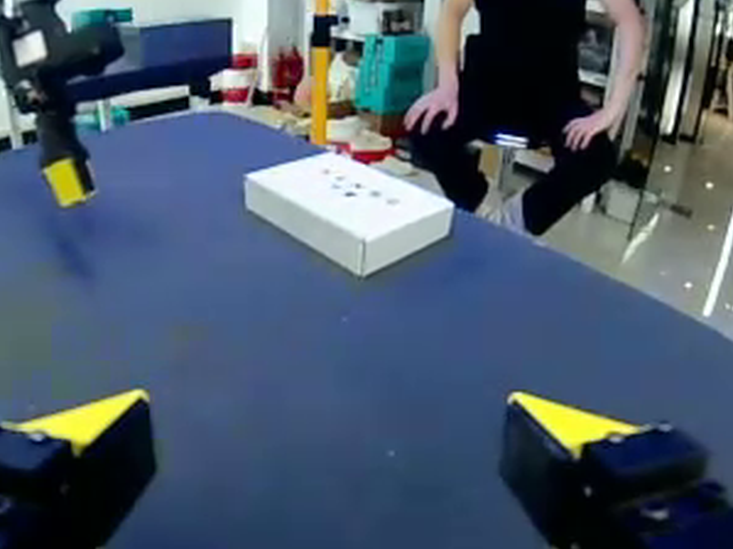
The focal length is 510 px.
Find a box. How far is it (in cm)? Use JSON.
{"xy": [349, 209], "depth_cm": 53.6}
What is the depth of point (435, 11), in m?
2.817
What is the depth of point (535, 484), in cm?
8.5
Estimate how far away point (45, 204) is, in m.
0.621
